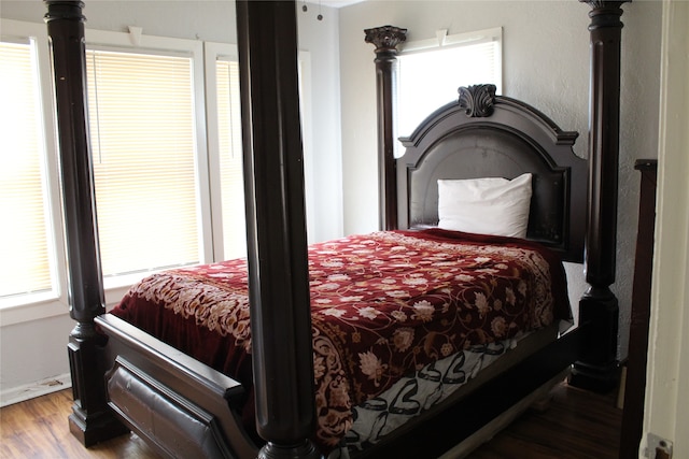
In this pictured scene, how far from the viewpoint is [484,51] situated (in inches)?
159

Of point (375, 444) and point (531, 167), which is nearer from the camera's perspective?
point (375, 444)

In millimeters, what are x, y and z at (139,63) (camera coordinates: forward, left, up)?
(3980, 1356, 1096)

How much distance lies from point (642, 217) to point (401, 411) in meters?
1.10

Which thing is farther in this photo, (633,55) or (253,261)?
(633,55)

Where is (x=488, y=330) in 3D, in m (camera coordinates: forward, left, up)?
(2.68, -0.64, -0.45)

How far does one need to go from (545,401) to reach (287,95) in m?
2.36

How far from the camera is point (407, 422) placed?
7.66 feet

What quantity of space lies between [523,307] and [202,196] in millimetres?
2444

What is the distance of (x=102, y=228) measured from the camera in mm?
3957

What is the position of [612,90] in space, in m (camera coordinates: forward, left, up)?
(3.20, -1.42, 0.74)

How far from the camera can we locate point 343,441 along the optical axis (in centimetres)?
210

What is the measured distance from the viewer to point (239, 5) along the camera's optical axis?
1.52 metres

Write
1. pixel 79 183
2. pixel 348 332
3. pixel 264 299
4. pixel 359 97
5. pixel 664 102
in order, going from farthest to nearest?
pixel 359 97 → pixel 79 183 → pixel 348 332 → pixel 264 299 → pixel 664 102

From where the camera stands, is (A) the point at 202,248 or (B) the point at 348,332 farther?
(A) the point at 202,248

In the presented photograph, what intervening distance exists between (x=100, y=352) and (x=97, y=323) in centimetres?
15

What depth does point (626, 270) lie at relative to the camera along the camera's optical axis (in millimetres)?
3457

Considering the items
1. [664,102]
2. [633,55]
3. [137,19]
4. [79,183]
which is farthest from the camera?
[137,19]

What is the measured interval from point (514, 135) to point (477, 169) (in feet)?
1.07

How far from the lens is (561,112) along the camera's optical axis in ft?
12.0

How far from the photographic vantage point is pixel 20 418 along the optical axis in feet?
10.8

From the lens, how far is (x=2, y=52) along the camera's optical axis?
11.3ft

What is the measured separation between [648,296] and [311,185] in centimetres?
345
